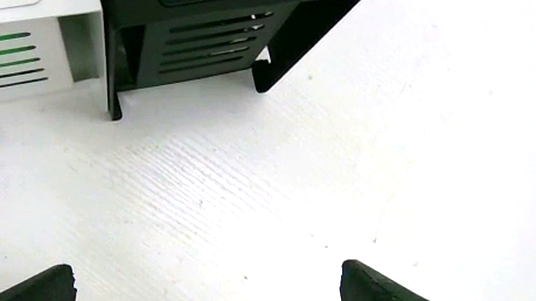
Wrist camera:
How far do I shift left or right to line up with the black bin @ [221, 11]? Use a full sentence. The arm's lateral step to align the jaws with the black bin @ [221, 11] is 5 millimetres right.
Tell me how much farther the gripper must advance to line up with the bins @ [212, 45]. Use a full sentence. Moving straight along its axis, the tool tip reaches the level of the bins @ [212, 45] after 134 millimetres.
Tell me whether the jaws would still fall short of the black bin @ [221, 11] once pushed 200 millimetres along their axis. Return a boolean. false
